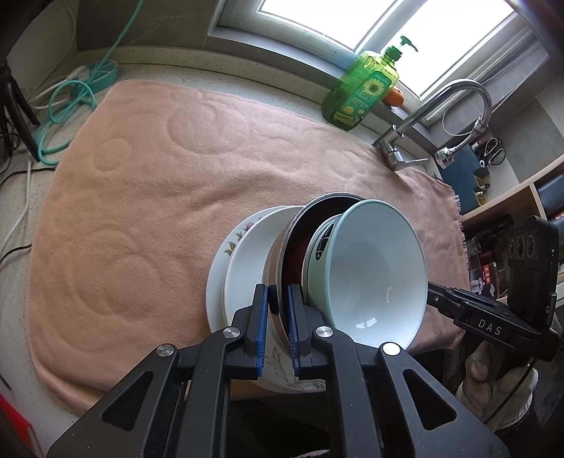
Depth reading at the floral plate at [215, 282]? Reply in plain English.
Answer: Relative to the camera, the floral plate at [215, 282] sits at a depth of 18.1 cm.
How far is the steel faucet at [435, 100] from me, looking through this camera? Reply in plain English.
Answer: Looking through the camera, the steel faucet at [435, 100] is about 28.1 cm away.
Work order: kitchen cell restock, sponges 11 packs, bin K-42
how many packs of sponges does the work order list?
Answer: It lists 11 packs of sponges.
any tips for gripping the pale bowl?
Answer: gently by the rim, don't squeeze hard
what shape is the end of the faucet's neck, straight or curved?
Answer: It's curved, bending over like a hook.
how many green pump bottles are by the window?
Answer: just one
